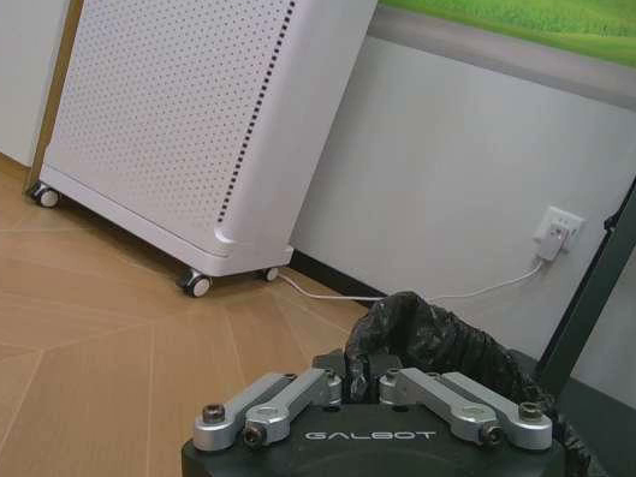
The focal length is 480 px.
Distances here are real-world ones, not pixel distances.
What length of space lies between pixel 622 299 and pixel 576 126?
0.411 m

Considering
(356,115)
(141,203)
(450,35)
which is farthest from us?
(356,115)

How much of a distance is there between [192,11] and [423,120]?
0.610 m

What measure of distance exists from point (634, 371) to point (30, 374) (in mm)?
1178

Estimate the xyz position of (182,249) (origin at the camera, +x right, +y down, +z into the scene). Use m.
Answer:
(-0.277, 0.023, 0.974)

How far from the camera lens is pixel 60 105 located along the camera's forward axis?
3.652 ft

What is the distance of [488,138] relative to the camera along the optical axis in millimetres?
1169

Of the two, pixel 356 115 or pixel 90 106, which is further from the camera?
pixel 356 115

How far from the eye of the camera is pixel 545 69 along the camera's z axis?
1109mm

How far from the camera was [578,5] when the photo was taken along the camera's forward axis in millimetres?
1076

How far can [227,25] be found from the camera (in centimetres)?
91.2

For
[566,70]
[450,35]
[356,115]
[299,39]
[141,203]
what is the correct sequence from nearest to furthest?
1. [299,39]
2. [141,203]
3. [566,70]
4. [450,35]
5. [356,115]

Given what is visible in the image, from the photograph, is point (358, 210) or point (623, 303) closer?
point (623, 303)

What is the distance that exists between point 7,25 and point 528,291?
1.397m

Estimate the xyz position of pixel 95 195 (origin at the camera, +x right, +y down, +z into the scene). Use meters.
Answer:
(-0.497, -0.096, 1.076)

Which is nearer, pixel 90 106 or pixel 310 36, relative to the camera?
pixel 310 36

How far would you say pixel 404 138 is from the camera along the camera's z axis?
4.136 ft

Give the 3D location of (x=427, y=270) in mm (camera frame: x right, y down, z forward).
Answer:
(288, 87, 1243)

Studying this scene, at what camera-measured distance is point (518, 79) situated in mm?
1136

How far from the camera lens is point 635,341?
104.4 cm

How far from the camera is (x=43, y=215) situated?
43.73 inches

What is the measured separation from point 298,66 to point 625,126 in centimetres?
73.8

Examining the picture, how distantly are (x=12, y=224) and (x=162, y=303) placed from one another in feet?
1.261
